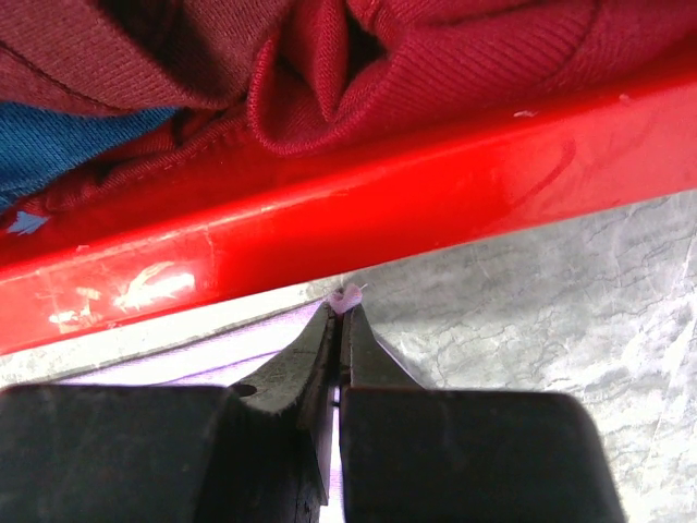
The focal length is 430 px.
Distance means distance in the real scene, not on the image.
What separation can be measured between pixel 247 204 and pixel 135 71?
0.029 metres

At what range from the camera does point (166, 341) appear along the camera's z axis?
0.527 ft

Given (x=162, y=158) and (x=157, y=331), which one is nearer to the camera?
(x=162, y=158)

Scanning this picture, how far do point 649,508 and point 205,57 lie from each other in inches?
9.33

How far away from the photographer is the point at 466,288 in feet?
0.476

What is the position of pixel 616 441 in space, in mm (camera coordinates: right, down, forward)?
(104, 73, 170)

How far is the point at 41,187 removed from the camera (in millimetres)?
84

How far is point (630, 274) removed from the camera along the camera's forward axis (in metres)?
0.140

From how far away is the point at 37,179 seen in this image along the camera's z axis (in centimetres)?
7.4

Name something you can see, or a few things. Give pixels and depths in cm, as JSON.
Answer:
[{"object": "red crate", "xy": [437, 207], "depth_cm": 5.4}]

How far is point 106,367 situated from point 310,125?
0.485 feet

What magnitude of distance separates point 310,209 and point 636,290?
13.4 cm

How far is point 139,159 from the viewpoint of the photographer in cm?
9.0

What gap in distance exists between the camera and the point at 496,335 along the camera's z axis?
15.2 centimetres

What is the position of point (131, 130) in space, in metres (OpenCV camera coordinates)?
(-0.043, -0.025, 0.081)

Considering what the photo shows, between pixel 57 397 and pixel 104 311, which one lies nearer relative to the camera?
pixel 57 397

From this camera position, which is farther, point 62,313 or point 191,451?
point 62,313

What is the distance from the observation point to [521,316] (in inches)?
5.84
